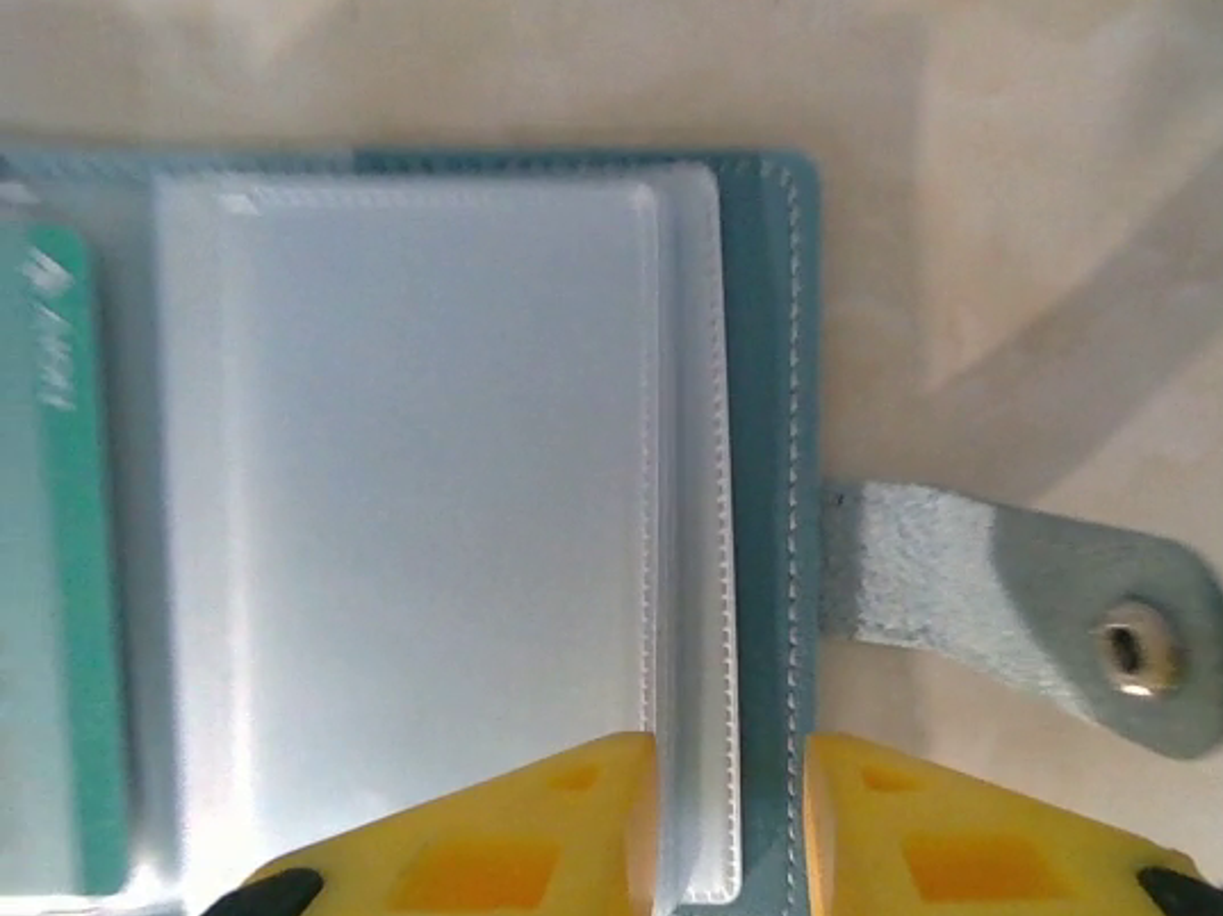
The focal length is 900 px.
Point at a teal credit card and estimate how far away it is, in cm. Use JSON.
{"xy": [62, 725], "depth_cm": 11.2}
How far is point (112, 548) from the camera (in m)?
0.11
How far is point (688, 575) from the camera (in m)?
0.12
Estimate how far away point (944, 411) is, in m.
0.12
